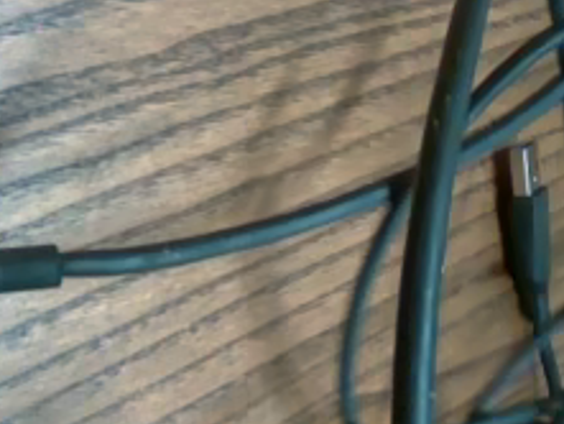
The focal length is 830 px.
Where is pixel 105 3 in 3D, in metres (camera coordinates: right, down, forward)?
(-0.029, -0.035, 0.148)

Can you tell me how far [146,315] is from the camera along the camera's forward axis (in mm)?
153

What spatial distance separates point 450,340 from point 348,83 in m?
0.07

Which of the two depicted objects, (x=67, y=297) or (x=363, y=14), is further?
(x=363, y=14)

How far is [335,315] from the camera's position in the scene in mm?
180

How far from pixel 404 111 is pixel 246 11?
4.7 cm

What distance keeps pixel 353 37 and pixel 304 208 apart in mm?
40

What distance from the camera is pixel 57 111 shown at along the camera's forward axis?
0.14 m

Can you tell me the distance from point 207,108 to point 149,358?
47mm

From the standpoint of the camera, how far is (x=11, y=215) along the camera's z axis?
13.8cm

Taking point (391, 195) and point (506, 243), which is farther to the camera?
point (506, 243)

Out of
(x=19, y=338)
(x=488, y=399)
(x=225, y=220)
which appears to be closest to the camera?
(x=19, y=338)

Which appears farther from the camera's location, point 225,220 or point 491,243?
point 491,243

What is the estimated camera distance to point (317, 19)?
0.18 m

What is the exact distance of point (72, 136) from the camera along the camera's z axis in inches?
5.69

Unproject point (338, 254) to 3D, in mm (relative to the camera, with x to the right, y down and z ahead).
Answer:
(13, 9, 181)

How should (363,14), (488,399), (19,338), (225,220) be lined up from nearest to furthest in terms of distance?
(19,338) < (225,220) < (363,14) < (488,399)

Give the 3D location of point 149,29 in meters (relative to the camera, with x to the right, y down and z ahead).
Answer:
(-0.022, -0.032, 0.153)

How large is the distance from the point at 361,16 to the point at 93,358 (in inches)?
3.64

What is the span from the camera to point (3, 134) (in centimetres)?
13.8

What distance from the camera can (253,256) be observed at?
16.7 cm

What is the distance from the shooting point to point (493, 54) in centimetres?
21.4

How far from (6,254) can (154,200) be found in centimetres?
2.8
